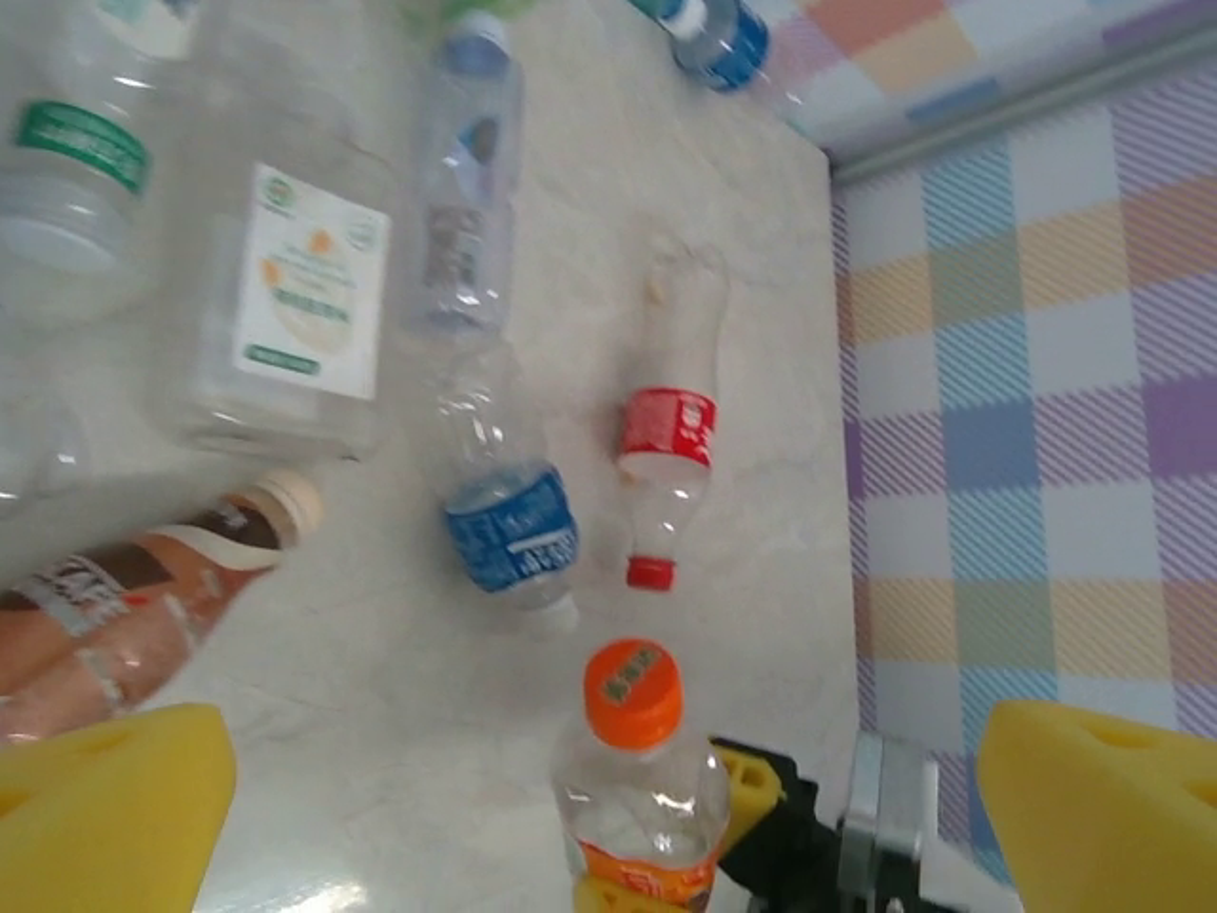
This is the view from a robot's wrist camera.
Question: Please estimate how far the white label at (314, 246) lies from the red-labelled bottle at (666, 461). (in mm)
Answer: about 248 millimetres

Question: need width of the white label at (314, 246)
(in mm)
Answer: about 60 millimetres

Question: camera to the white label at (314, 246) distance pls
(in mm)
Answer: about 310 millimetres

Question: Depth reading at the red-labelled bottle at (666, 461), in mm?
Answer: about 475 millimetres

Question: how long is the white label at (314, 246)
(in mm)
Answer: about 85 millimetres

